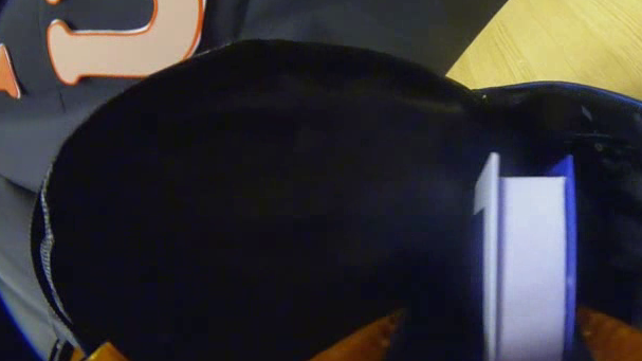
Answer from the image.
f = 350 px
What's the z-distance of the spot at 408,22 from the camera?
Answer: 14.8 in
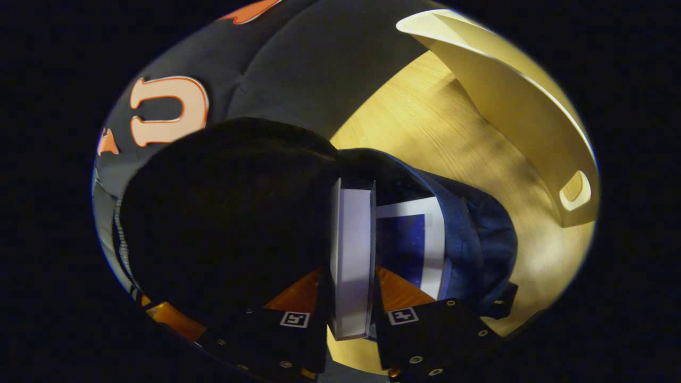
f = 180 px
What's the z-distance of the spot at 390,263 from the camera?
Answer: 8.0 in
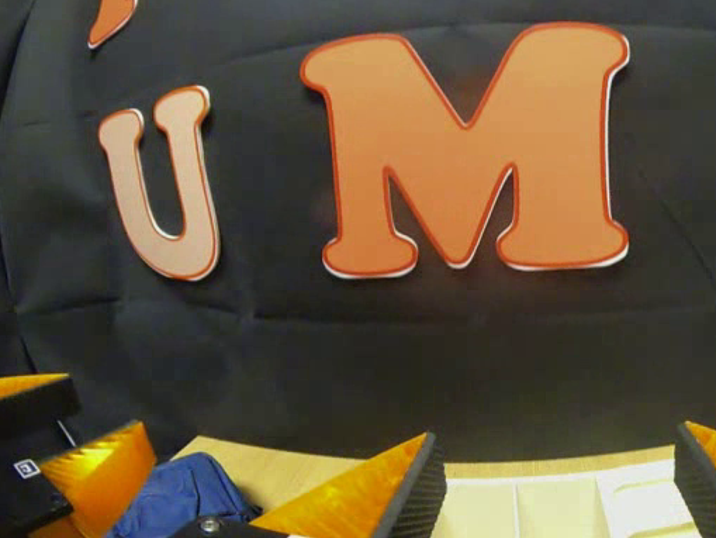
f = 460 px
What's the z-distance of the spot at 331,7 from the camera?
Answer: 17.5 in
